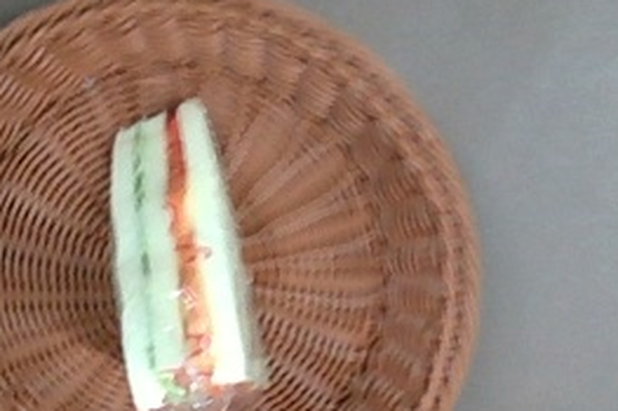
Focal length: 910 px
Question: Which way must the camera pan, right or left, for the sandwich to arrive at the middle of the frame?
Answer: left

Question: If a curtain were drawn across the photo starting from the left edge, would the sandwich be hidden before the centre is?
Answer: yes

